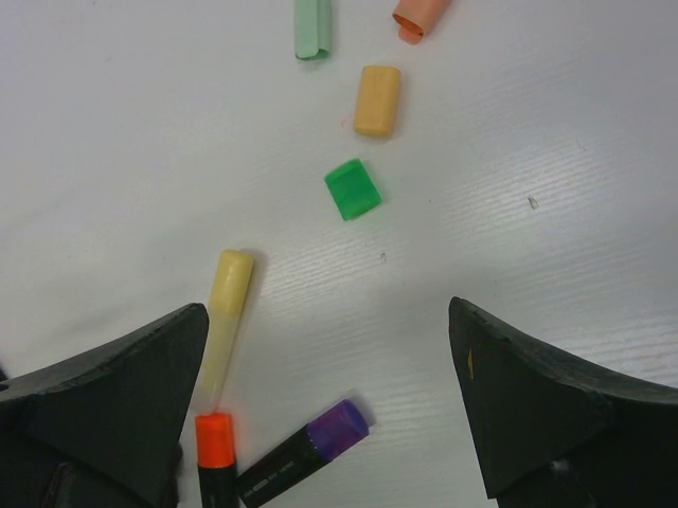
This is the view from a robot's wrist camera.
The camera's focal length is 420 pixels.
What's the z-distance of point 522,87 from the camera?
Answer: Around 0.239 m
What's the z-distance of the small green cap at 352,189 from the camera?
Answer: Around 0.260 m
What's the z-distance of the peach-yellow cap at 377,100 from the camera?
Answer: Around 0.249 m
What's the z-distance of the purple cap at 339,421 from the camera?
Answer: Around 0.256 m
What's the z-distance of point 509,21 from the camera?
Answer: Around 0.242 m
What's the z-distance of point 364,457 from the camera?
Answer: Around 0.266 m
